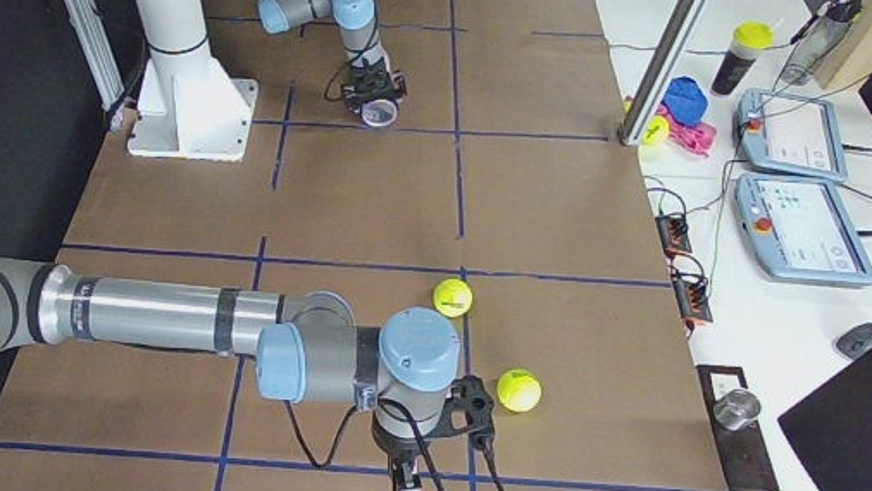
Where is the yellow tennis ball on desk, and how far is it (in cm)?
(659, 130), 154.8 cm
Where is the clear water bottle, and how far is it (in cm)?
(826, 31), 164.7 cm
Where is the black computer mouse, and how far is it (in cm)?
(853, 340), 125.2 cm
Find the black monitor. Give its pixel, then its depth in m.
(841, 438), 0.896 m
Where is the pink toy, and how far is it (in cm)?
(698, 138), 157.1 cm
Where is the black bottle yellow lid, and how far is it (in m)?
(750, 38), 1.561 m
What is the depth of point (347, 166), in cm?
140.2
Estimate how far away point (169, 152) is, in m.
1.41
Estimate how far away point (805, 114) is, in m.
1.76
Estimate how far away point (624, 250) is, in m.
1.27
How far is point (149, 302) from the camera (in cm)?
72.5
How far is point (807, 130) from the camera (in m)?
1.82
